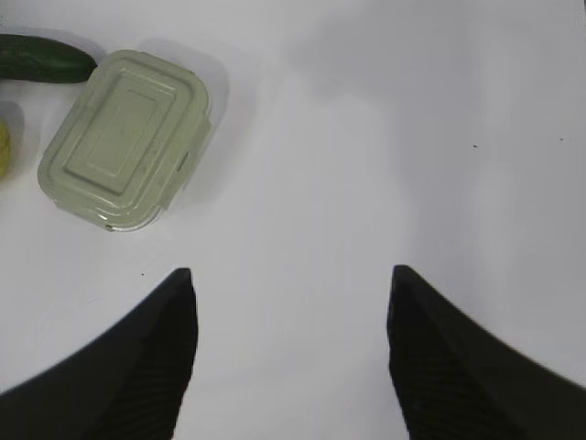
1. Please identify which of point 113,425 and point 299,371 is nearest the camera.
point 113,425
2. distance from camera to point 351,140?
16.4 inches
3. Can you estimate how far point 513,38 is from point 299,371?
14.5 inches
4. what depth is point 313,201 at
15.9 inches
